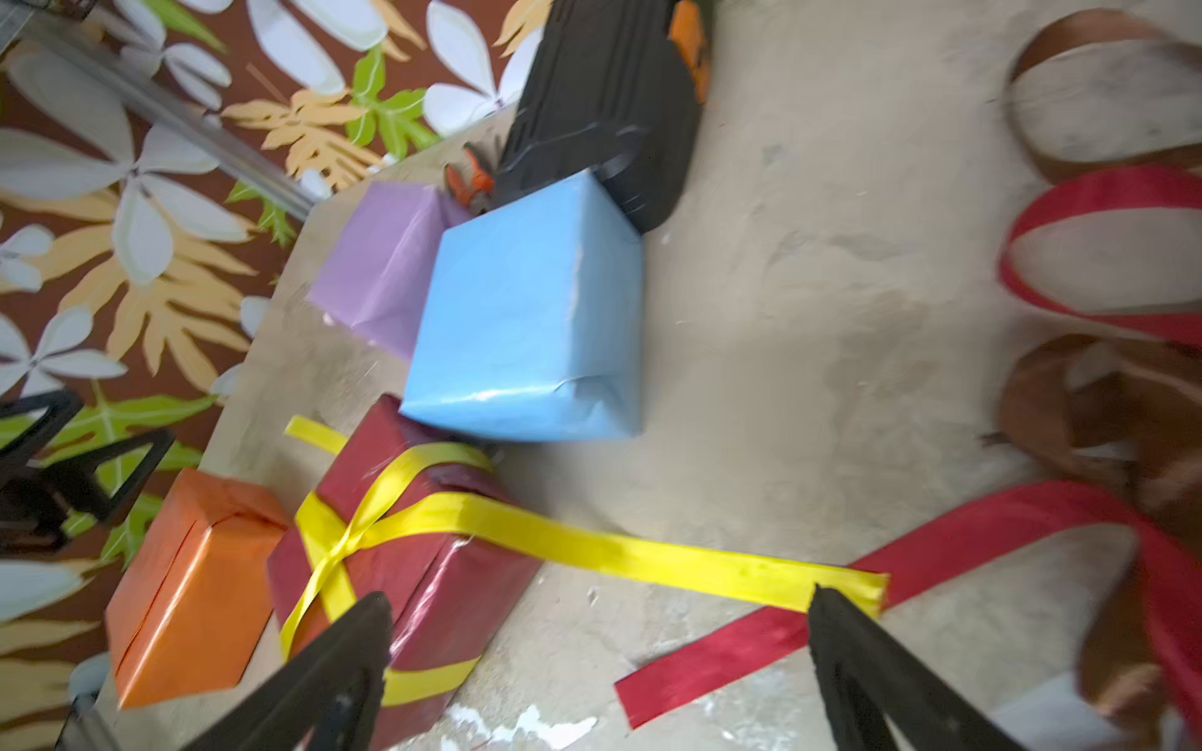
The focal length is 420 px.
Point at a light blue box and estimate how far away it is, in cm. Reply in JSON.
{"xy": [528, 358], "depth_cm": 22.0}
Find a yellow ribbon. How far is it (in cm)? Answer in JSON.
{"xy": [761, 580], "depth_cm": 20.0}
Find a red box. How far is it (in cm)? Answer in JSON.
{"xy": [452, 582], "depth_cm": 21.1}
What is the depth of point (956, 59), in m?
0.24
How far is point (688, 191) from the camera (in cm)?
30.8
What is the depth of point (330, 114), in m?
0.61
